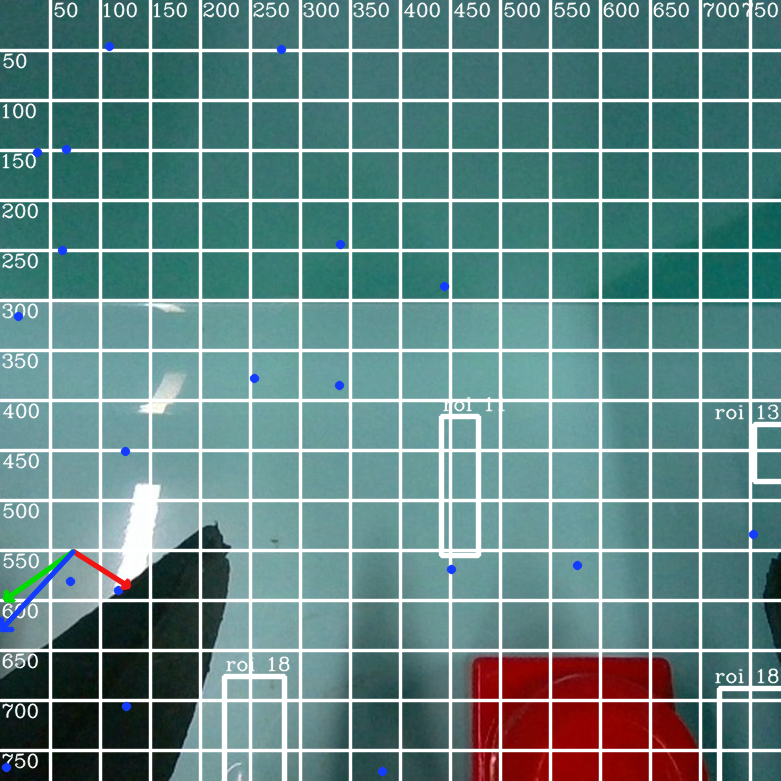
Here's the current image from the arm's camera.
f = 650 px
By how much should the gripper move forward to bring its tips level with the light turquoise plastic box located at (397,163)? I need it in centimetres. ~5.1 centimeters
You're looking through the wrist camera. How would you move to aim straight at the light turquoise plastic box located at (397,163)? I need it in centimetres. left 1.7 centimeters; up 4.9 centimeters
